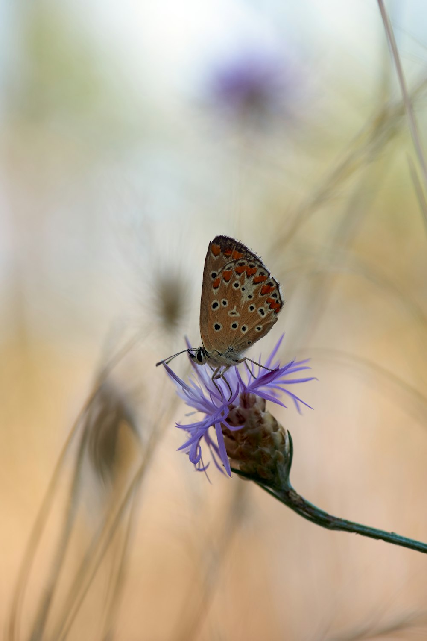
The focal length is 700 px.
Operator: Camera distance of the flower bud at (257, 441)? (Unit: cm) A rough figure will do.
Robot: 9 centimeters
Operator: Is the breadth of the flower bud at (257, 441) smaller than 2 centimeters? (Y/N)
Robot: Y
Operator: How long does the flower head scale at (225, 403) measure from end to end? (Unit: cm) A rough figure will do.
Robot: 2 centimeters
